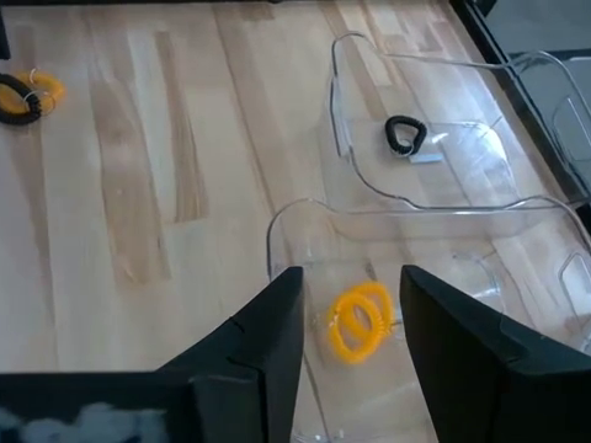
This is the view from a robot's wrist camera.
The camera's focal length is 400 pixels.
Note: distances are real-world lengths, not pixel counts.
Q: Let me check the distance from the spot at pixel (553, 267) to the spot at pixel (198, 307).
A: 0.364 meters
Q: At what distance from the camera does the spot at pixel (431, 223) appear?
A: 0.407 meters
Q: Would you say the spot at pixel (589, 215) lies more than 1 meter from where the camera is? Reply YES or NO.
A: NO
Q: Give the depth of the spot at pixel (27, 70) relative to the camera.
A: 0.401 meters
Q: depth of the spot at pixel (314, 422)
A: 0.312 meters
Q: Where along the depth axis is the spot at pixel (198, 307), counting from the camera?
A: 0.335 meters
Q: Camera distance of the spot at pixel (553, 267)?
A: 0.411 meters
